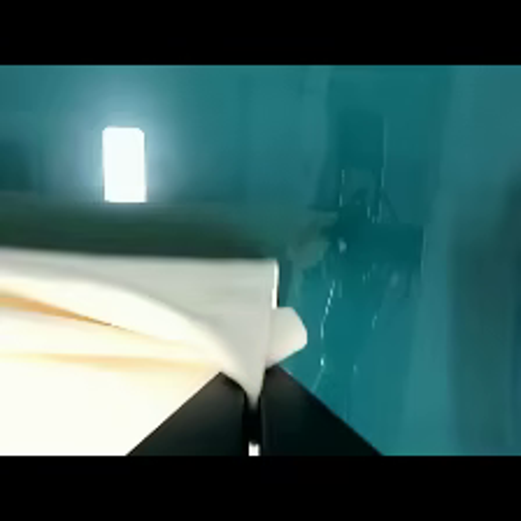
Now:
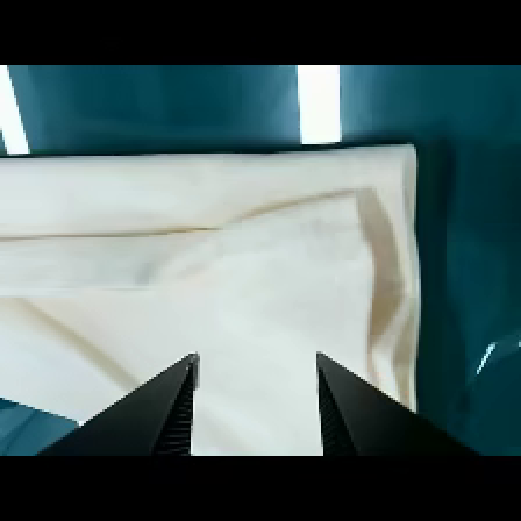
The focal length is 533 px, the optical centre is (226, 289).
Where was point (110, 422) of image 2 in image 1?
on the gripper
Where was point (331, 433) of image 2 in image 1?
on the gripper
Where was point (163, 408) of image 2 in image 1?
on the gripper
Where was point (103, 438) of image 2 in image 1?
on the gripper
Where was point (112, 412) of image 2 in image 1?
on the gripper
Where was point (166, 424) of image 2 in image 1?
on the gripper
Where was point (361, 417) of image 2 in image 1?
on the gripper
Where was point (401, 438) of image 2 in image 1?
on the gripper
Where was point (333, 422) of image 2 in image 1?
on the gripper
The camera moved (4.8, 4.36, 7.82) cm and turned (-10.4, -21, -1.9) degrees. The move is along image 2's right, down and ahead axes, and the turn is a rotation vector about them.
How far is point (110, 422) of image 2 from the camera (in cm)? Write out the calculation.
Same point in image 1: it moves with the camera, so can't triangulate
Depth ~ 11.8 cm
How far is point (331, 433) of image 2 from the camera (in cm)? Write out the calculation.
Same point in image 1: it moves with the camera, so can't triangulate
Depth ~ 15.2 cm
